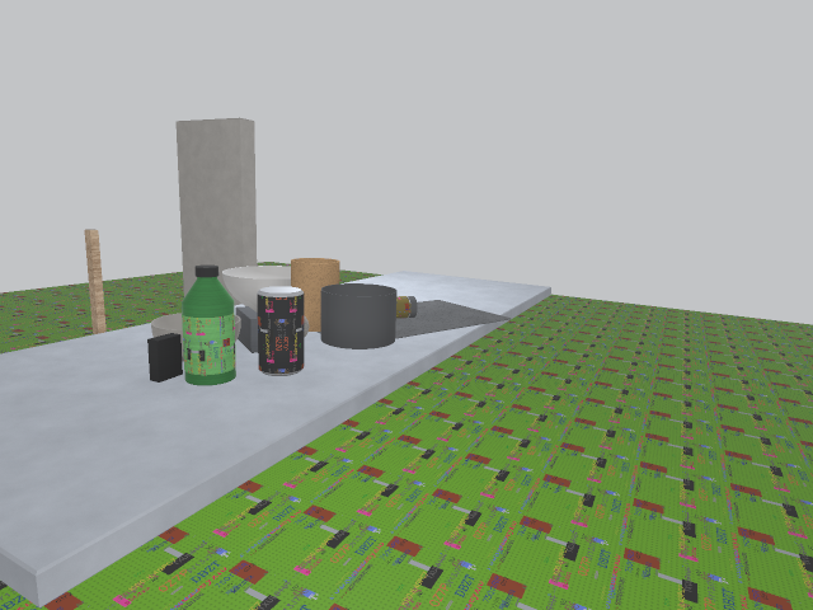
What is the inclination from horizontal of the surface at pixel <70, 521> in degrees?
0°.

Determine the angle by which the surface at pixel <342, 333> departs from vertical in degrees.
0°.

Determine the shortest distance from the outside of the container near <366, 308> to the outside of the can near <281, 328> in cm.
11cm.

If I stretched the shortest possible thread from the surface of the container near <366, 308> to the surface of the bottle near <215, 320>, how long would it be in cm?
19cm.

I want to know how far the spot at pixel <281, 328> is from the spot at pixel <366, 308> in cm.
19cm.

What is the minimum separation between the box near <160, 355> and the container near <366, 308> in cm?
25cm.

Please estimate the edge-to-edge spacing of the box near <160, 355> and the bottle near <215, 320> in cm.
1cm.

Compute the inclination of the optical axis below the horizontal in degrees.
11°.

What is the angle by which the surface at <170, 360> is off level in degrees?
90°.

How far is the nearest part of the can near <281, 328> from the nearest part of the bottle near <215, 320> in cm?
3cm.

